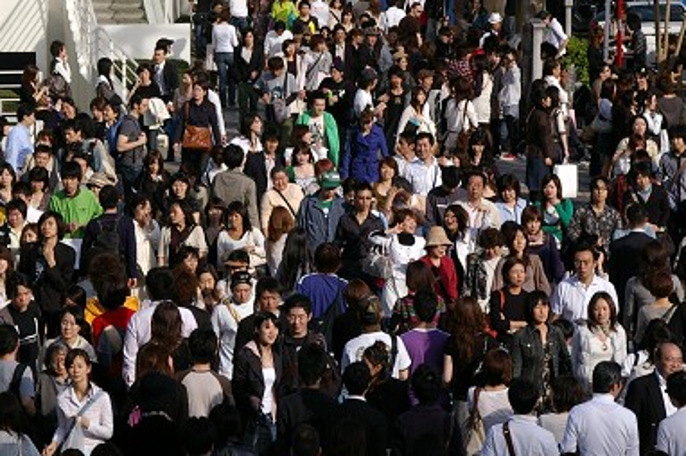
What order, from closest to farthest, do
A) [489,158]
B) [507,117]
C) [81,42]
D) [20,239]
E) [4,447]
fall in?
1. [4,447]
2. [20,239]
3. [489,158]
4. [507,117]
5. [81,42]

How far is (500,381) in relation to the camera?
11424mm

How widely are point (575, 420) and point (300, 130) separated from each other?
8.86 meters

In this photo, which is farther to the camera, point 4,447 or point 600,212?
point 600,212

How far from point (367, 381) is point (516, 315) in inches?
89.3

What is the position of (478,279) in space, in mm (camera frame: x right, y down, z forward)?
(877, 331, 14513)

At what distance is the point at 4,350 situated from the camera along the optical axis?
1186cm

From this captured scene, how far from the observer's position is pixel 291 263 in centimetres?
1531

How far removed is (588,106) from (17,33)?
39.4 ft

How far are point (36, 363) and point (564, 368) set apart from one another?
3166 millimetres

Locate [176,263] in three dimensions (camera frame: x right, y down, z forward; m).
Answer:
(-1.04, 0.22, 14.04)

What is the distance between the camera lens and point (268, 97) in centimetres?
2477

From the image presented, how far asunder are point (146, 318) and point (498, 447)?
2.68m

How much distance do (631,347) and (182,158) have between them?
726 cm

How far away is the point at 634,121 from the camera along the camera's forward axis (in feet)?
62.2

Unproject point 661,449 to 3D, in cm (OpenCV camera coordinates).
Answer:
(154, 107, 1091)

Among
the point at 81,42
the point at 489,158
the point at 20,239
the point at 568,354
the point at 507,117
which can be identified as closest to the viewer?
the point at 568,354

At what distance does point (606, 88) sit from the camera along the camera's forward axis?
75.4ft

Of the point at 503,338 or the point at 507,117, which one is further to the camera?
the point at 507,117

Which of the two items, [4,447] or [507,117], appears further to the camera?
[507,117]

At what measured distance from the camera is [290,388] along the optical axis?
39.1 ft

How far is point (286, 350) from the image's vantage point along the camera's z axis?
12.3 m

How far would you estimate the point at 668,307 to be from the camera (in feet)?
44.3
